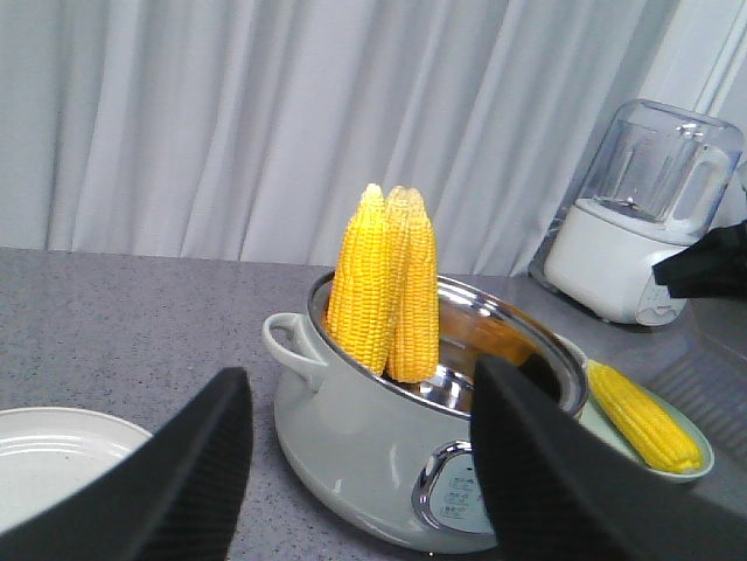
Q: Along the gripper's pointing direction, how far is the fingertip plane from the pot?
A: around 21.9 centimeters
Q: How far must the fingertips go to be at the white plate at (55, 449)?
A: around 38.2 centimeters
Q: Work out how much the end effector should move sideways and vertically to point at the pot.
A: 1.7 centimeters to the right and 18.9 centimeters down
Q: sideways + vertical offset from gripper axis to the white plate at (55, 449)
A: 21.4 centimeters to the left and 20.6 centimeters down
